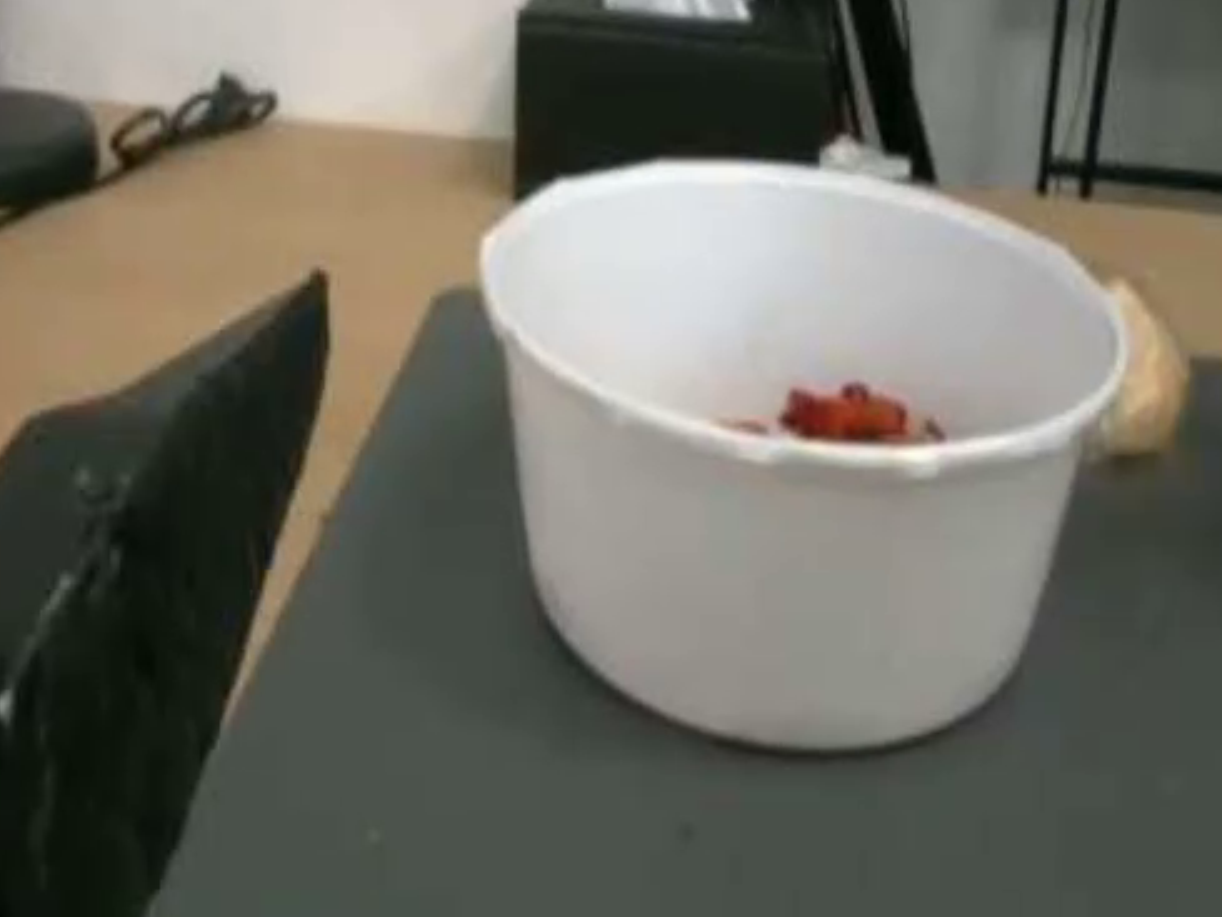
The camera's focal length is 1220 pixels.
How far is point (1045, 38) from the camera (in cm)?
298.7
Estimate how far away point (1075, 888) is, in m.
0.351
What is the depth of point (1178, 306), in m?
0.731
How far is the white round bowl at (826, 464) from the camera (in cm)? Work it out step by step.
Actual size ~ 17.9 cm
Edges: (510, 401), (1064, 512)
Apparent size = sqrt((1064 - 510)**2 + (512 - 401)**2) = 565 px
Depth = focal length * actual size / apparent size = 1220 * 17.9 / 565 = 38.7 cm
